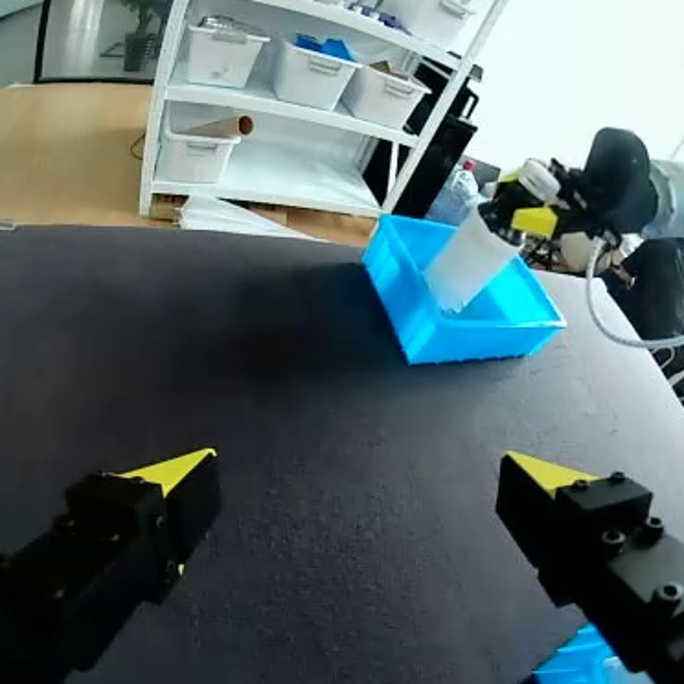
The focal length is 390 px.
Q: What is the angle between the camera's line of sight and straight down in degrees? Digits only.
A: 44
